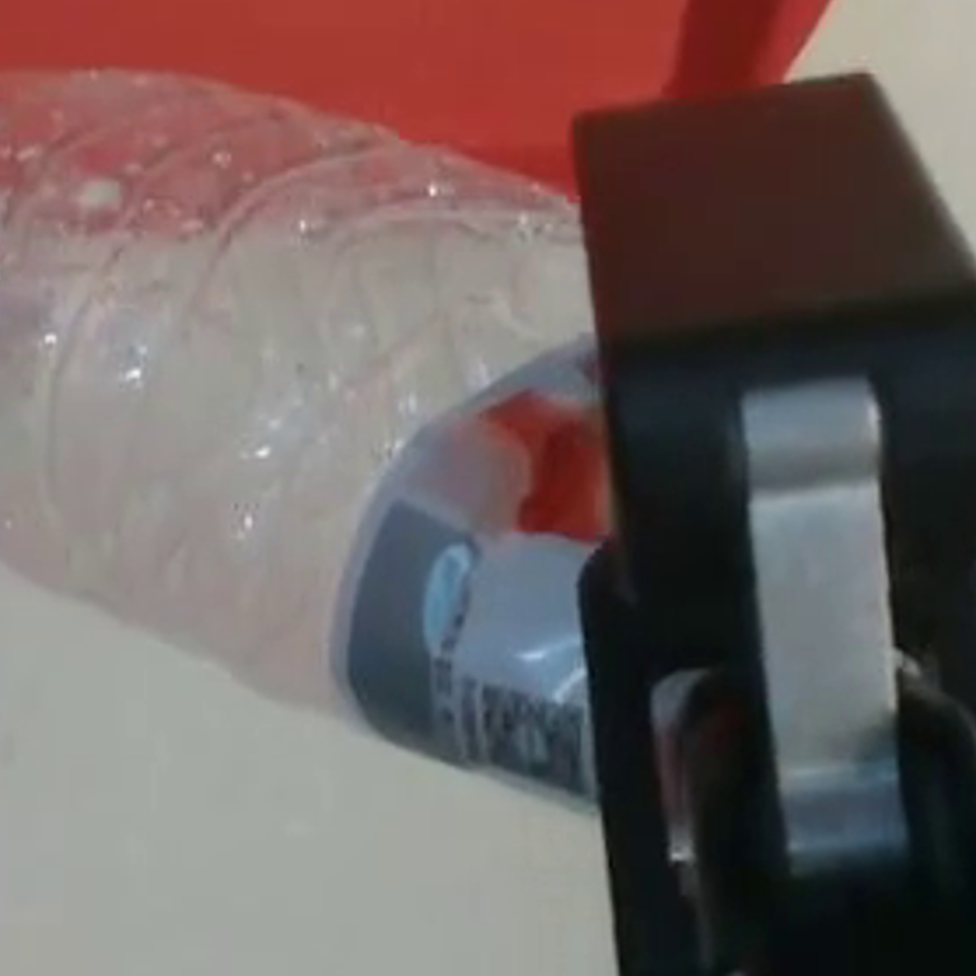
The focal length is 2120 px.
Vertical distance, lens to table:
432 millimetres.
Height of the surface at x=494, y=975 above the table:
0 millimetres.
